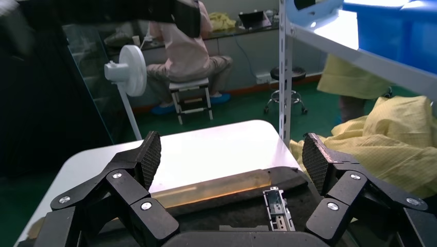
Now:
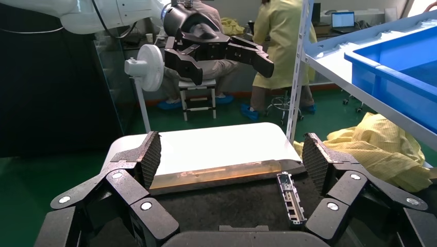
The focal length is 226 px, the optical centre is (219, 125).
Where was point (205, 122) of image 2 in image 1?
[201, 124]
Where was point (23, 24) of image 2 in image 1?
out of view
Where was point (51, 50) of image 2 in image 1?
[21, 60]
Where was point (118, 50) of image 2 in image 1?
[103, 56]
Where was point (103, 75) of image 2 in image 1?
[83, 84]
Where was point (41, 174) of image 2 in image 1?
[29, 194]
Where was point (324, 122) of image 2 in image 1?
[330, 115]
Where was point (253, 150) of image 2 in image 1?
[237, 157]
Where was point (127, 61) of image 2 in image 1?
[106, 65]
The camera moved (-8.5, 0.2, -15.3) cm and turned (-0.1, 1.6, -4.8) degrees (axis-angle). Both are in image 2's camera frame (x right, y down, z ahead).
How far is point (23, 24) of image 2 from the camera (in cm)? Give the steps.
Same point in image 1: out of view, so can't triangulate
Estimated depth ≈ 135.0 cm
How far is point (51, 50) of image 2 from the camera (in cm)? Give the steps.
Same point in image 1: (21, 60)
Lens distortion: small
Corrected for the turn = (21, 60) rotated by (0.1, -1.6, 4.8) degrees = (16, 41)
Shift in x = 16 - 51 = -35 px
Pixels from centre = 16 - 219 = -203 px
Depth = (focal length · move right - pixels from centre · move ahead) / shift = (226 · (-8.5) - (-203) · (-15.3)) / (-35) = (-1921 - 3105.9) / (-35) = -5026.9 / (-35) = 143.6 cm
